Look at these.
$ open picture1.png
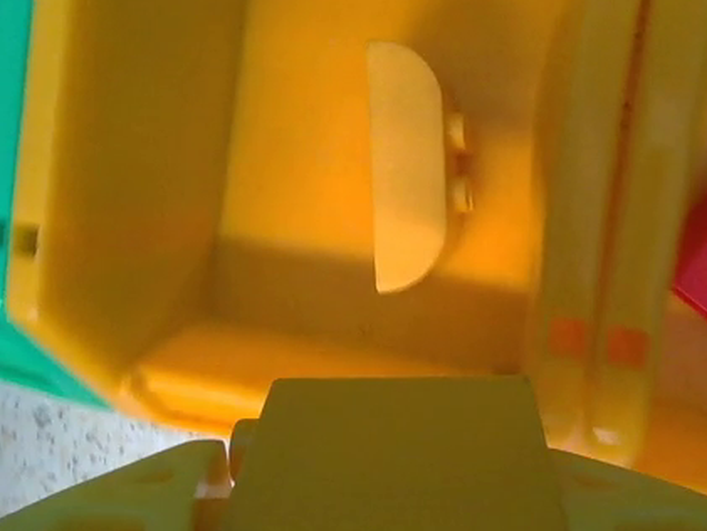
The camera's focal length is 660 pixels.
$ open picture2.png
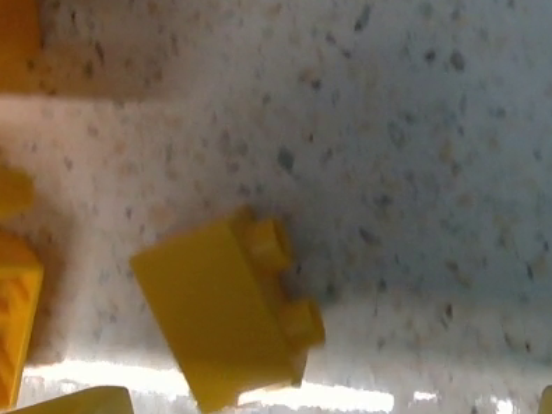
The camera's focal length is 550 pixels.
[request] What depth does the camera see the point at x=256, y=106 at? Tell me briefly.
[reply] Maybe 10.0cm.
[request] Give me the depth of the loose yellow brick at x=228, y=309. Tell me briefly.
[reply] Looks like 9.3cm.
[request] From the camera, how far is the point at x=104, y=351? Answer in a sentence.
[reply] It's about 11.6cm away.
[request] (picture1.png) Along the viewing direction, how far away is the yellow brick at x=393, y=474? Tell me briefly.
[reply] Depth: 6.7cm.
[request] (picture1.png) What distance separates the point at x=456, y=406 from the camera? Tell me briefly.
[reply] Somewhere near 7.7cm.
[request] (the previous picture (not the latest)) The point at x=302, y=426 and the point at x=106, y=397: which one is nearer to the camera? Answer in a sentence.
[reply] That would be the point at x=302, y=426.
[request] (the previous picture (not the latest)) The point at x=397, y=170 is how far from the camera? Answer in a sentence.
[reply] The depth is 16.3cm.
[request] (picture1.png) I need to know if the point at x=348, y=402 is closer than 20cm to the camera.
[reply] Yep.
